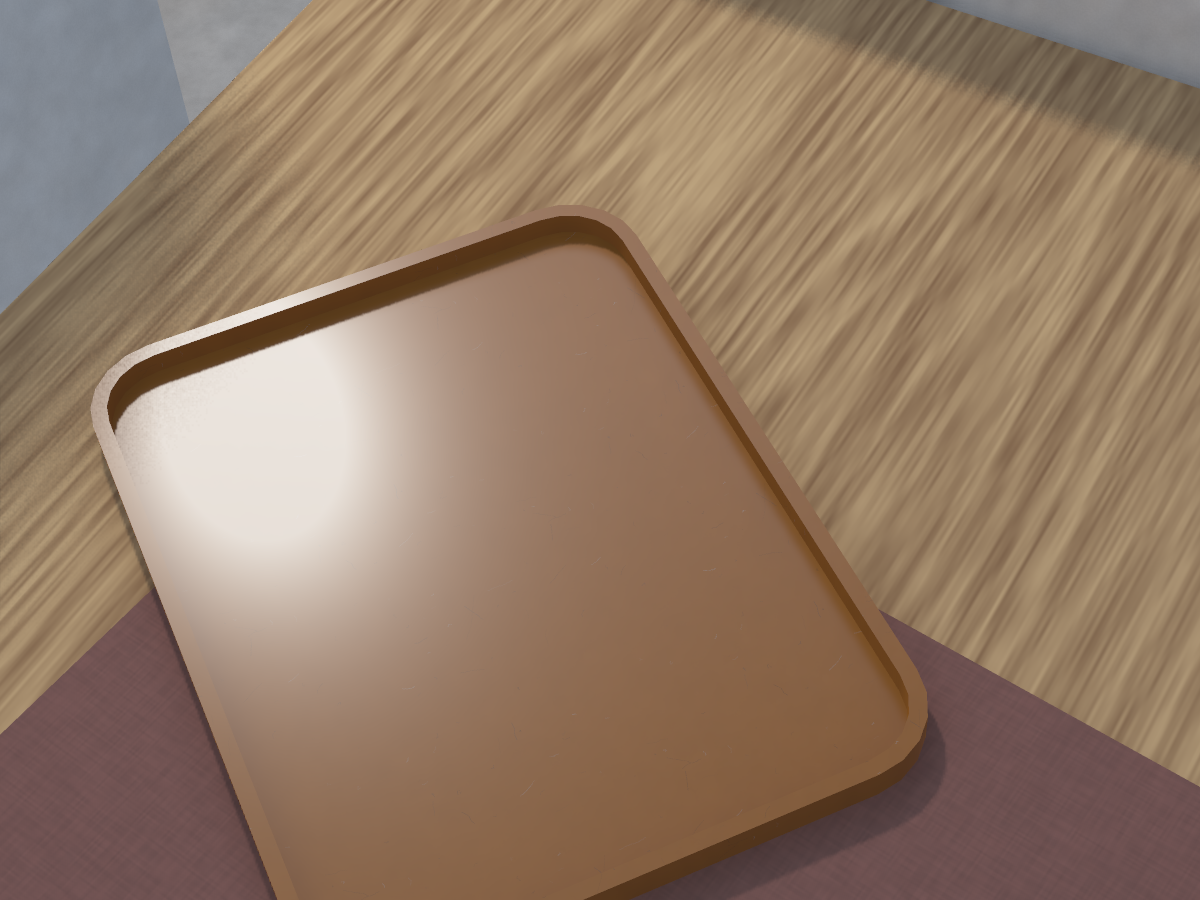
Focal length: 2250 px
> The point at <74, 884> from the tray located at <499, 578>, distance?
Looks like 16.6 centimeters.
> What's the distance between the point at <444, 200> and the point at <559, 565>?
Roughly 18.5 centimeters in a straight line.
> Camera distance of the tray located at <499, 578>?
74.5 centimeters, roughly.
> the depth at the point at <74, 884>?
Around 68.5 centimeters.
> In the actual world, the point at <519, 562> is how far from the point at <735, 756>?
Approximately 10.3 centimeters.
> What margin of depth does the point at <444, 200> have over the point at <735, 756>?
The point at <444, 200> sits 16.8 centimeters further back.
